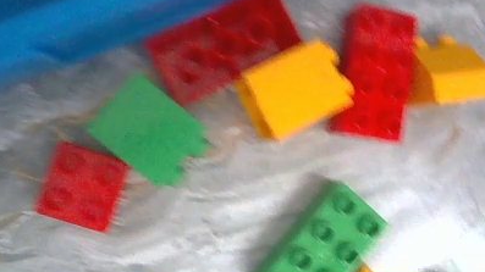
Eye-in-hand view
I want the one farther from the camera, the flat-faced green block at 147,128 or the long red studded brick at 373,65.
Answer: long red studded brick
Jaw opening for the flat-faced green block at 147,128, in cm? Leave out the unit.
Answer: 3.9
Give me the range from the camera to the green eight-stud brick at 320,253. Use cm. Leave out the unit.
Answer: 22.0
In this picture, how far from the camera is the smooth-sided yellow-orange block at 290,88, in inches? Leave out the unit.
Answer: 8.2
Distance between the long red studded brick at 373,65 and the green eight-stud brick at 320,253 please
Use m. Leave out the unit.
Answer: 0.092
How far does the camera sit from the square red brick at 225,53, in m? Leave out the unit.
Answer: 0.215
